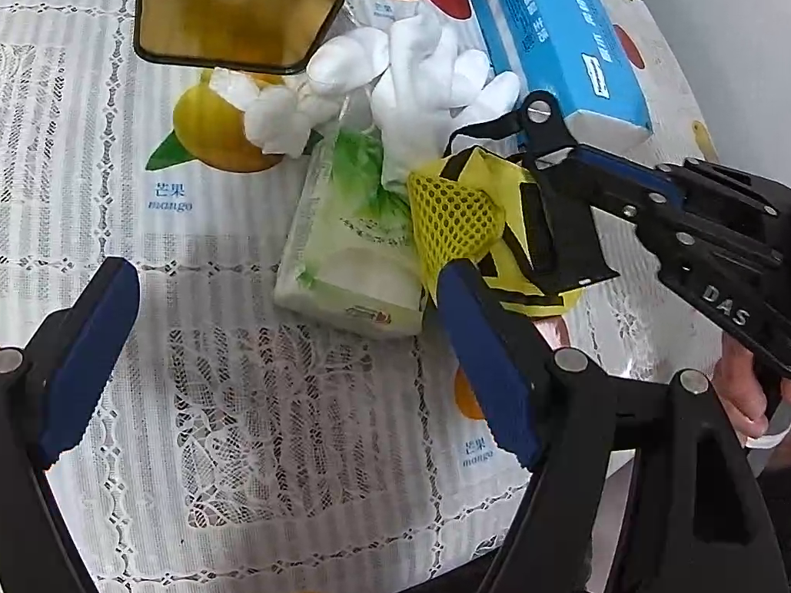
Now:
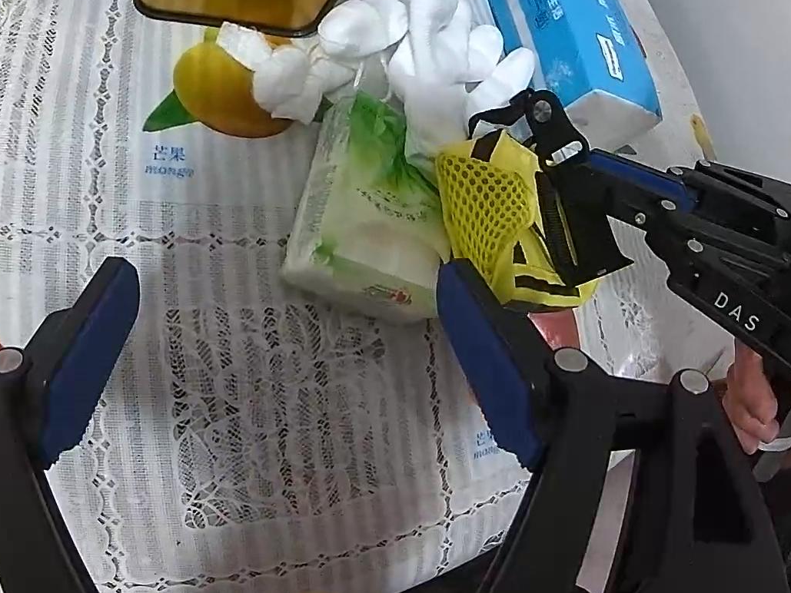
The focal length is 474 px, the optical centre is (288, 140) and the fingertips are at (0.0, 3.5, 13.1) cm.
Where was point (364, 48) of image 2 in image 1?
[350, 82]
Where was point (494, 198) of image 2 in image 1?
[459, 216]
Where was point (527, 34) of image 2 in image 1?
[515, 56]
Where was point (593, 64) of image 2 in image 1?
[578, 85]
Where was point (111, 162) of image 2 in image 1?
[118, 199]
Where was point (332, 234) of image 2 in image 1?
[315, 260]
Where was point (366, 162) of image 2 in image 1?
[349, 192]
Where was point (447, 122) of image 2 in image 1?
[422, 150]
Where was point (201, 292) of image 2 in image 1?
[200, 314]
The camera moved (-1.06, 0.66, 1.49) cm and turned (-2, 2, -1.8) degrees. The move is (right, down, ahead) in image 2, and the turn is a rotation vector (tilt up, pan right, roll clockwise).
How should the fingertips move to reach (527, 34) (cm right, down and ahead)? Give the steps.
Same point in image 1: (515, 56)
Lens distortion: too large to triangulate
Depth by eye ≈ 24.4 cm
Right of the camera ≈ 13.9 cm
Down from the camera ≈ -6.2 cm
Offset = (right, down, depth) - fingertips = (13.9, -6.2, 24.4) - (0.0, 3.5, 13.1) = (13.9, -9.7, 11.3) cm
Between the fingers? no
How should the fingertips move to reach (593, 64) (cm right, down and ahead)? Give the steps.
Same point in image 1: (578, 85)
Lens distortion: too large to triangulate
Depth by eye ≈ 20.1 cm
Right of the camera ≈ 15.4 cm
Down from the camera ≈ -3.8 cm
Offset = (right, down, depth) - fingertips = (15.4, -3.8, 20.1) - (0.0, 3.5, 13.1) = (15.4, -7.3, 7.0) cm
Between the fingers? no
